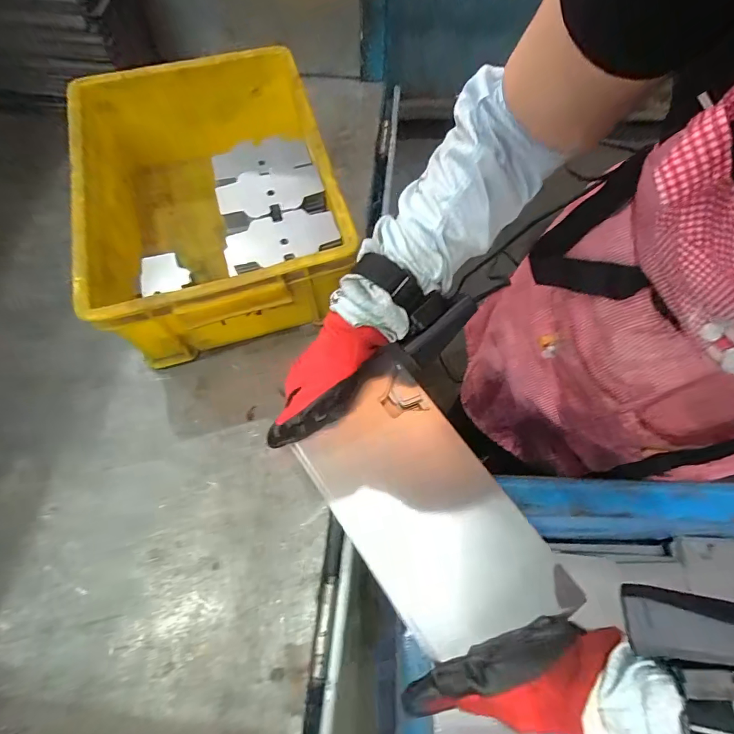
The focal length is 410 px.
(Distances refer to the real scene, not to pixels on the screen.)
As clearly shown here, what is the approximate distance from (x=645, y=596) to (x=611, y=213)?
0.327m

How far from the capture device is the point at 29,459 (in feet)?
1.433

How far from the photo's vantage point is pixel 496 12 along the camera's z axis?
1314 mm

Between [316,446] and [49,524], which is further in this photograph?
[49,524]

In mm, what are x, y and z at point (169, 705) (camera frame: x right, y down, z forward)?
(-167, 287, 349)

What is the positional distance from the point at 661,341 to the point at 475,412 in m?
0.371

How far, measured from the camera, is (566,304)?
0.442 m

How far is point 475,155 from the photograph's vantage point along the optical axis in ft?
0.962

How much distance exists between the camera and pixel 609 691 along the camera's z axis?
0.791ft

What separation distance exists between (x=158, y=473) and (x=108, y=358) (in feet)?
0.502

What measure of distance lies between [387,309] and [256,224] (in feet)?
0.629

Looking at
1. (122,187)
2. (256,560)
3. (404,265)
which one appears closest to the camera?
(404,265)

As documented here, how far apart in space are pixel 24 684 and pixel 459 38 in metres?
1.759

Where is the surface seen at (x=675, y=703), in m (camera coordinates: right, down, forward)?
(0.173, 0.188, 0.230)

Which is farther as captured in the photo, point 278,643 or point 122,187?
point 122,187

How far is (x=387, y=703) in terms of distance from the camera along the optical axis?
81.9 centimetres

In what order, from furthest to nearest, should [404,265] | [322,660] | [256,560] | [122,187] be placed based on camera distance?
[122,187] > [256,560] > [322,660] > [404,265]

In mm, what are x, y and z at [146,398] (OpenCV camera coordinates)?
(-247, 36, 460)

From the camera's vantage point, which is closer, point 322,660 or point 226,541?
point 322,660

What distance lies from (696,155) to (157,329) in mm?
435

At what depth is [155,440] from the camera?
44.2cm

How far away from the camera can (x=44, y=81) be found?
62.0 centimetres

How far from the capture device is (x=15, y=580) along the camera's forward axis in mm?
387
